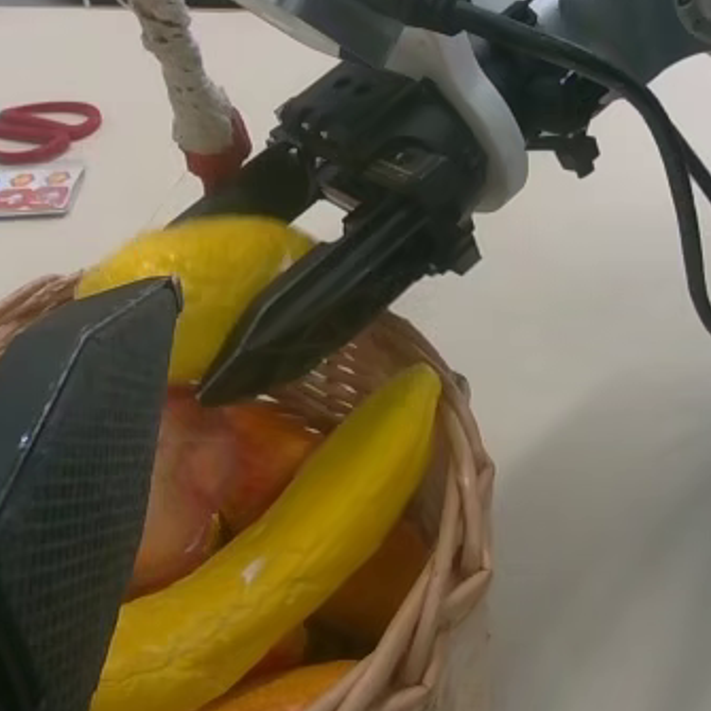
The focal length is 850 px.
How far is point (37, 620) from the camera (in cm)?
6.3
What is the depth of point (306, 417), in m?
0.30
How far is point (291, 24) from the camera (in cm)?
21.0
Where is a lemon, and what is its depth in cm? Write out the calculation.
Pixel: (223, 259)
Endpoints: (147, 231), (243, 312)
Apparent span = sqrt((243 - 147)**2 + (312 - 231)**2) = 126 px
Real span ~ 3.4 cm
Distance = focal length * real span / apparent span = 850 * 3.4 / 126 = 22.9 cm
